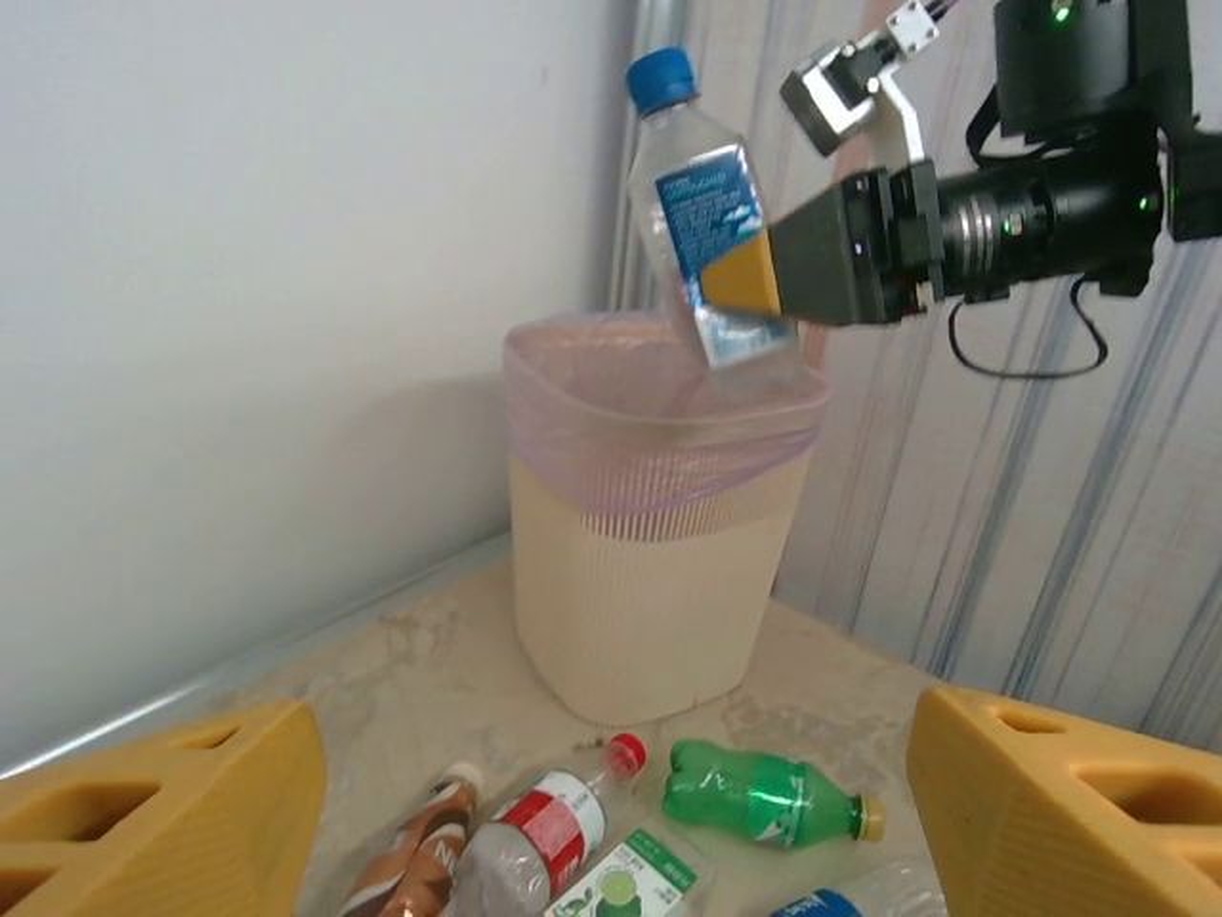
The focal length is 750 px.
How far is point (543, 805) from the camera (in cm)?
49.0
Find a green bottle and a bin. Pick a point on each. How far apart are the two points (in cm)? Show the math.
Green bottle: at (764, 791), depth ~ 53.6 cm
Bin: at (650, 554), depth ~ 55.8 cm
Gap across the image ~ 18.8 cm
Depth gap = 55.8 - 53.6 = 2.2 cm
Total distance = sqrt(gap across the image**2 + depth gap**2) = sqrt(18.8**2 + 2.2**2) = 18.9 cm
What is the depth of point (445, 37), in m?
0.71
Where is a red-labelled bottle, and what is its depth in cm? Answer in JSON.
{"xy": [545, 828], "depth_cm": 47.6}
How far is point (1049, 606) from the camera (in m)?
0.73
